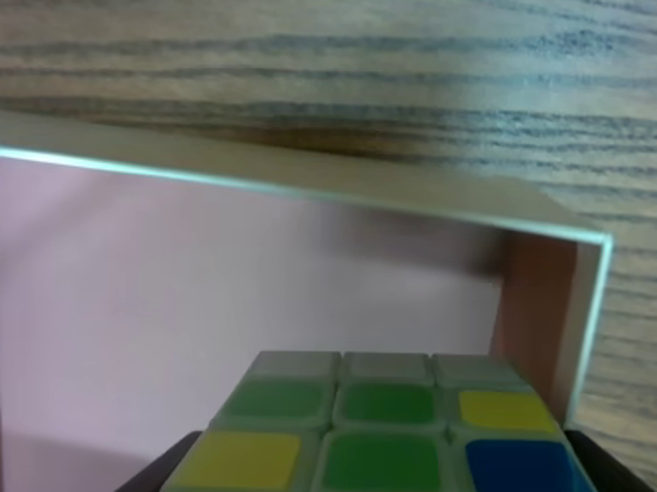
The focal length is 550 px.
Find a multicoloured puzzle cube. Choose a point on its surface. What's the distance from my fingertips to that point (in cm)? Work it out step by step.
Where the fingertips would meet: at (377, 462), depth ≈ 9.5 cm
Multicoloured puzzle cube: at (381, 472), depth ≈ 6.9 cm
Ahead = object depth − fingertip depth = 6.9 − 9.5 = -2.6 cm
Right of the fingertips ≈ 0.0 cm
Down from the fingertips ≈ -0.8 cm
Straight-line distance = √(ahead² + right² + down²) = √((-2.6)² + 0.0² + (-0.8)²) = 2.7 cm
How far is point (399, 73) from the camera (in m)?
0.177
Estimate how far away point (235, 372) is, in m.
0.204
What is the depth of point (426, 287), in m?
0.190
